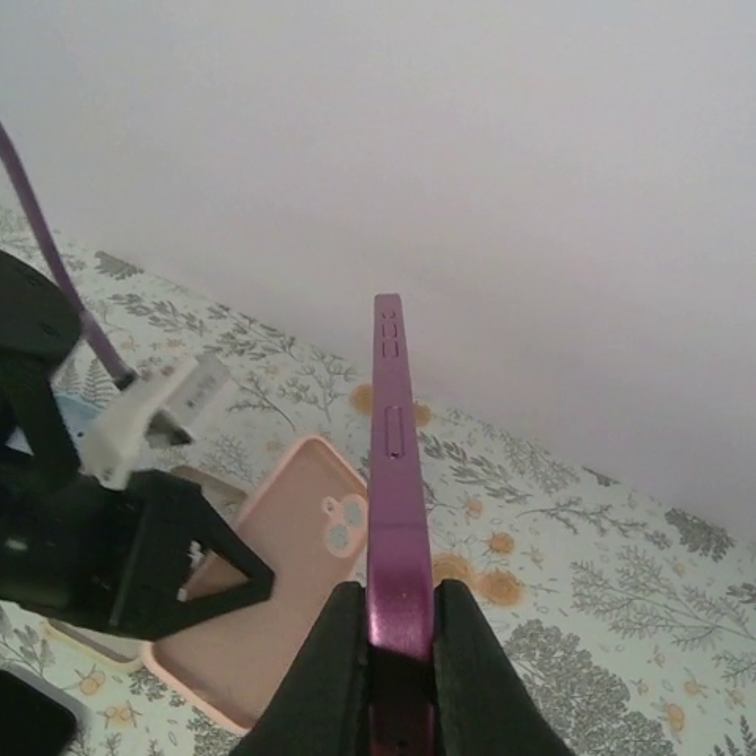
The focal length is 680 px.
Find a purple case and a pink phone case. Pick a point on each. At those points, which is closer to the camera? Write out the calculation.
Purple case: pixel (400, 594), depth ≈ 8.1 cm
Pink phone case: pixel (224, 660), depth ≈ 33.4 cm
Compare the depths: 8.1 < 33.4
Closer: purple case
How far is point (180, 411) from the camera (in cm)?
30.6
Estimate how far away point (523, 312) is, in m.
0.52
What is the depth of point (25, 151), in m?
0.66
